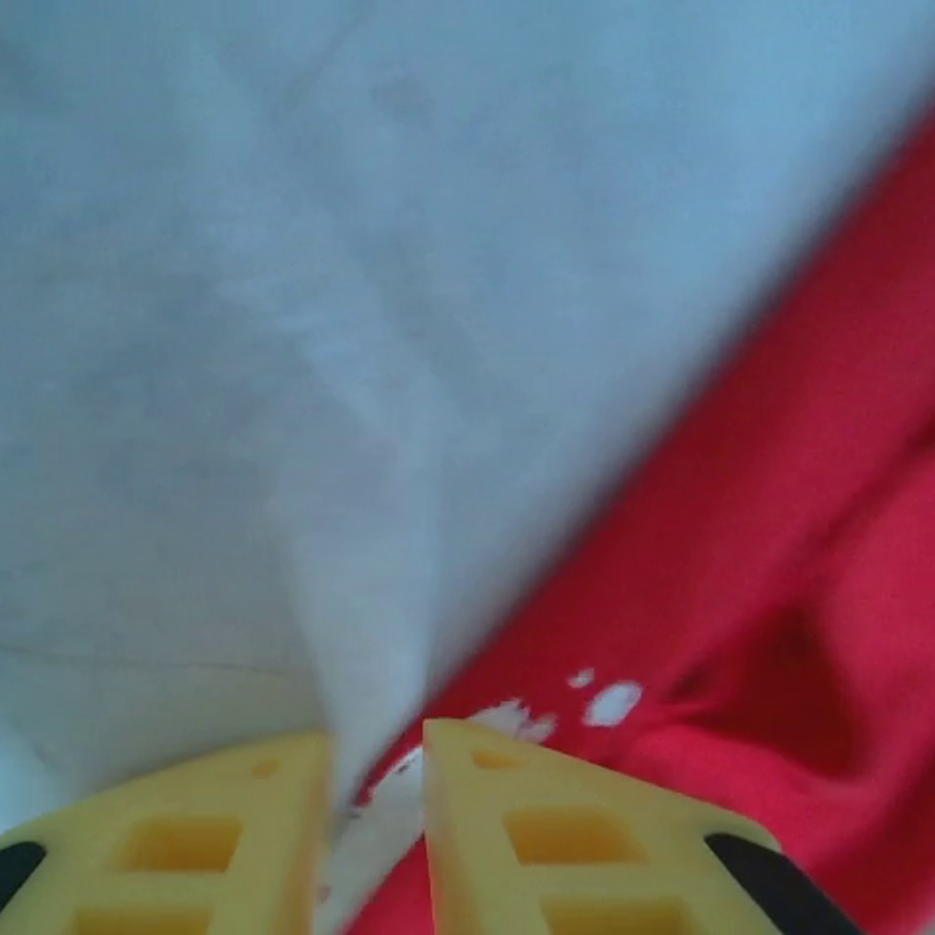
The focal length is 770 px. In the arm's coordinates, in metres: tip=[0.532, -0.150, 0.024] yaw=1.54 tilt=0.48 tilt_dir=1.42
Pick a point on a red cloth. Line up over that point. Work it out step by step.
Red cloth: at (789, 575)
Spot straight below the gripper: (367, 753)
Gap right in the image ≈ 0.061 m
Gap up in the image ≈ 0.011 m
Image right, in the arm's axes = (cos(yaw), sin(yaw)) = (cos(1.54), sin(1.54)) = (0.031, 1.000)
Image up, in the arm's axes = (-sin(yaw), cos(yaw)) = (-1.000, 0.031)
Move = gap right × image right + gap up × image up = 0.061 × (0.031, 1.000) + 0.011 × (-1.000, 0.031) = (-0.009, 0.061) m
New position = tip + move = (0.532, -0.150) + (-0.009, 0.061) = (0.523, -0.089) m
Distance to move = √((-0.009)² + 0.061²) = 0.062 m
Lined up before moving (within 0.02 m)? 0.062 ≥ 0.02, so no
